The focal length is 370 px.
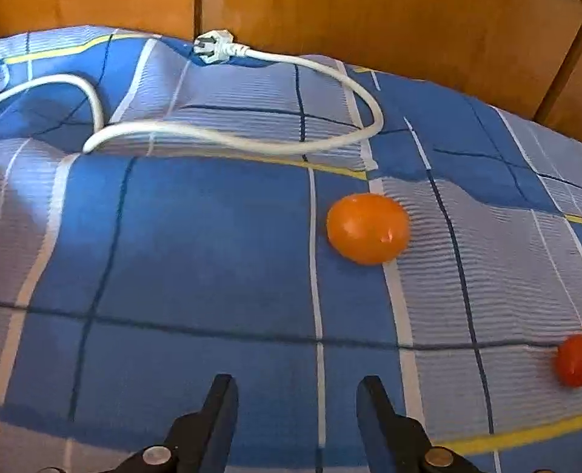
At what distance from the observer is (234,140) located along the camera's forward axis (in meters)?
0.183

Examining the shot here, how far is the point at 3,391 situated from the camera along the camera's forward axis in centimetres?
10.9

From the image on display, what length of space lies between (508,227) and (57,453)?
0.894 feet

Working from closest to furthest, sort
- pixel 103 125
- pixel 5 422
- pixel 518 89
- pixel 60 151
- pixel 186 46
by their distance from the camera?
pixel 5 422, pixel 60 151, pixel 103 125, pixel 186 46, pixel 518 89

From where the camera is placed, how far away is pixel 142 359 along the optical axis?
13.1 cm

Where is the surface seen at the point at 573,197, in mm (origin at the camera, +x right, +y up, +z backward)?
(254, 45, -266)

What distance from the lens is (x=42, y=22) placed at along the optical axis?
26.2cm

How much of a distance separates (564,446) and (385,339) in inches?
4.47

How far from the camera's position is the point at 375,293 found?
6.67 inches

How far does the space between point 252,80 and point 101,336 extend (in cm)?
20.8

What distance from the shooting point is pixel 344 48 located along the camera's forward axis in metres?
0.326

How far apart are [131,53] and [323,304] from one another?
262 mm

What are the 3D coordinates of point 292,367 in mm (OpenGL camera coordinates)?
(1, -51, -140)

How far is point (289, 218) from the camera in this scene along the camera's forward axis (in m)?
0.187

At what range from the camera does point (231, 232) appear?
0.175m

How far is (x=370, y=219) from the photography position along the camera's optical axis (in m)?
0.169

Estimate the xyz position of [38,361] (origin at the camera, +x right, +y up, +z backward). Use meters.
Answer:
(-0.104, -0.047, -0.121)

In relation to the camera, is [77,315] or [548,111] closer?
[77,315]

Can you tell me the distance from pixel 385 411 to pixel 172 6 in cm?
35.0

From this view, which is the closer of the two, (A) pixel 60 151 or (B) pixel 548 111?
(A) pixel 60 151

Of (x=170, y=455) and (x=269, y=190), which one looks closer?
(x=170, y=455)

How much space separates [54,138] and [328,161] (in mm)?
176

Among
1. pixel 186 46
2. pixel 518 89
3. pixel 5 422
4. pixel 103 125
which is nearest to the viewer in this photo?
pixel 5 422
